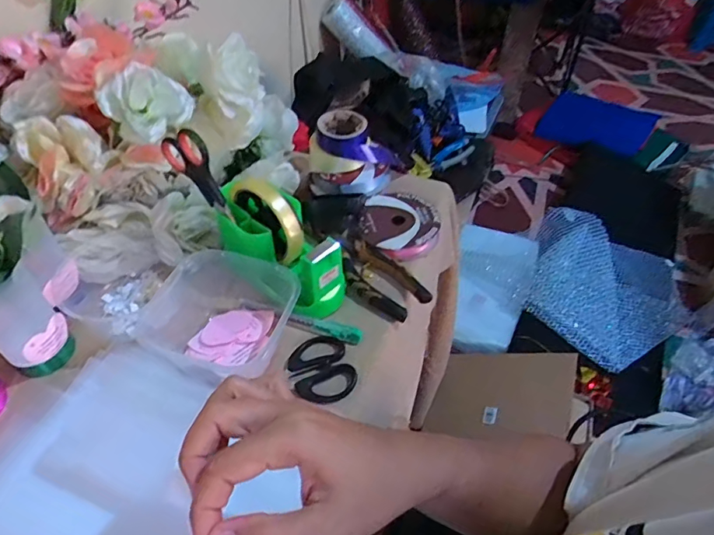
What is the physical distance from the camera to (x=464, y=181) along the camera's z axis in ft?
3.415

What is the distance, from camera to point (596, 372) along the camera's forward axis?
102.2 cm

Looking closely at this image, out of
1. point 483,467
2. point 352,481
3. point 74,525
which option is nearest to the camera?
point 352,481

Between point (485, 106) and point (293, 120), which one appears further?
point (485, 106)

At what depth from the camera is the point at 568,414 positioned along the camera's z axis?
0.888 m

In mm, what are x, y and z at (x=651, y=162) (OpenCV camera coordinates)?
(940, -334, 1565)

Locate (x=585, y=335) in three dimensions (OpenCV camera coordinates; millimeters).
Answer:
(493, 147, 1059)

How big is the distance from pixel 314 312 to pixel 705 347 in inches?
33.13

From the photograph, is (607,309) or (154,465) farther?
(607,309)

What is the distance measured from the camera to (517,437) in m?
0.916

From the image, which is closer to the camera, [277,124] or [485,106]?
[277,124]

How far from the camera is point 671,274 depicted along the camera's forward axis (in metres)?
1.255

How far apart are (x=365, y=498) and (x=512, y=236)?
106.7 cm

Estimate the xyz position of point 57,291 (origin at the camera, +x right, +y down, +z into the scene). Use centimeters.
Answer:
(-28.0, 2.3, 45.8)

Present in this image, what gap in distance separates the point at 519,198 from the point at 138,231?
1.265 meters

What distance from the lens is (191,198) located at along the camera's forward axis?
52.2 centimetres

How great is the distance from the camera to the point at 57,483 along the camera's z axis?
0.373 m

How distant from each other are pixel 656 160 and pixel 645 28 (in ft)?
3.291

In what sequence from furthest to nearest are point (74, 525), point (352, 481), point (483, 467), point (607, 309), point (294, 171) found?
point (607, 309) → point (294, 171) → point (74, 525) → point (483, 467) → point (352, 481)

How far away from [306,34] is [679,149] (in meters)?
1.252

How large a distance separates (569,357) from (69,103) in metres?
0.843

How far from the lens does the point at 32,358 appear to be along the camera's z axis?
41.8 centimetres

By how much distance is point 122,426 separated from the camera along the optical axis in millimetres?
403
